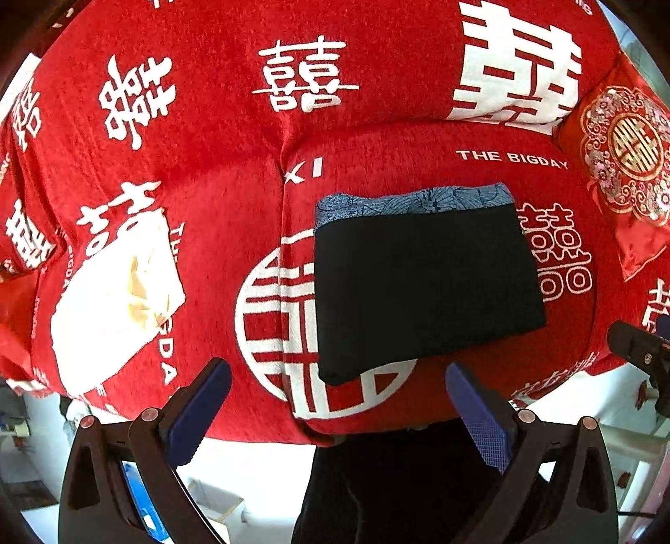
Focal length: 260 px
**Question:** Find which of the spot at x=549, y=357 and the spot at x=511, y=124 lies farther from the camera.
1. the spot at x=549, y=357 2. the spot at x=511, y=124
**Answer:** 2

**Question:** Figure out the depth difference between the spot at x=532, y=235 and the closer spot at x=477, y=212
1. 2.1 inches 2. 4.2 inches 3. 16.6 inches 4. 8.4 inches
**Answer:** 1

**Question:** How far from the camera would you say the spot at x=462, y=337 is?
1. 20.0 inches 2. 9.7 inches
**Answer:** 2

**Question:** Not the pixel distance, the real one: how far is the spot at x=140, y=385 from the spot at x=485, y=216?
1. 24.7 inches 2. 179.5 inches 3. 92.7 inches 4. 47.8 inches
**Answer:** 1

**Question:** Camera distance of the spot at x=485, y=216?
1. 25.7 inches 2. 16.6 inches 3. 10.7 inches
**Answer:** 3

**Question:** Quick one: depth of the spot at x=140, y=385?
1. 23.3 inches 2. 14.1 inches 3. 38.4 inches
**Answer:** 2

